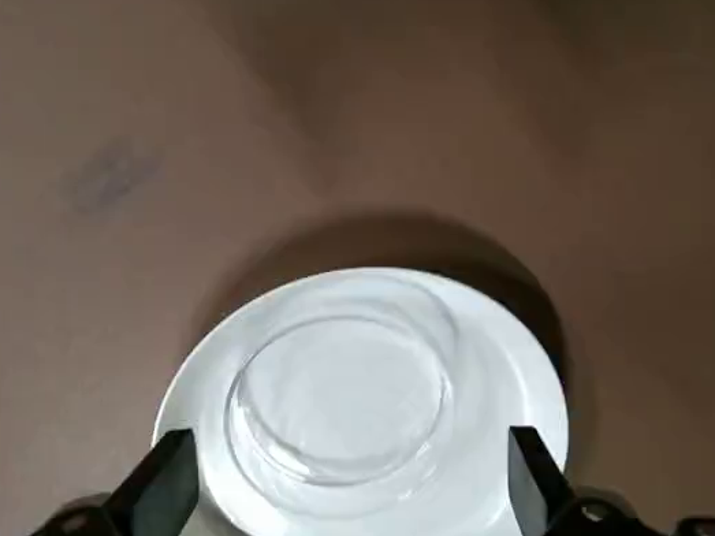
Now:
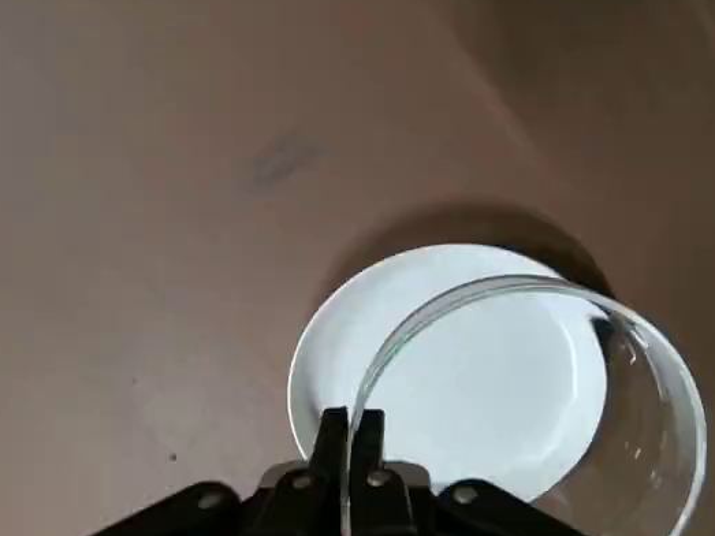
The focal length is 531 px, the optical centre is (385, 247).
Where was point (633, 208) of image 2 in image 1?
[574, 206]
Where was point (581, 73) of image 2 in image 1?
[497, 40]
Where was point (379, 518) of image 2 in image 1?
on the gripper
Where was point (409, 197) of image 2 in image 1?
[292, 212]
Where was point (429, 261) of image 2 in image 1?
[325, 293]
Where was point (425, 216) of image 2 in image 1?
[316, 235]
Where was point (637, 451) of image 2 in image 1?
hidden
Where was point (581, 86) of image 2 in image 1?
[499, 57]
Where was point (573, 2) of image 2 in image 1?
out of view
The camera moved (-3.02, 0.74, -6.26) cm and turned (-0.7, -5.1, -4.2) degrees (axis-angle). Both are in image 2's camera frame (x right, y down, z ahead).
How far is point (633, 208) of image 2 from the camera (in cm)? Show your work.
In image 1: (574, 206)
Lens distortion: small
With the camera's turn undone = (574, 206) rotated by (0.7, 5.1, 4.2) degrees = (632, 214)
Parallax in y = 214 − 208 = 6 px, too small to triangulate
Depth ≈ 28.8 cm
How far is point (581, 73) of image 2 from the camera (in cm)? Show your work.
In image 1: (497, 40)
Lens distortion: small
With the camera's turn undone = (497, 40) rotated by (0.7, 5.1, 4.2) degrees = (564, 38)
Parallax in y = 38 − 73 = -35 px
Pixels from centre = 38 − 247 = -209 px
Depth = (focal length × move down − pixels from centre × move ahead) ÷ parallax = (531 × 0.74 − (-209) × (-6.26)) ÷ (-35) = (392.94 − 1308.34) ÷ (-35) = -915.4 ÷ (-35) = 26.2 cm
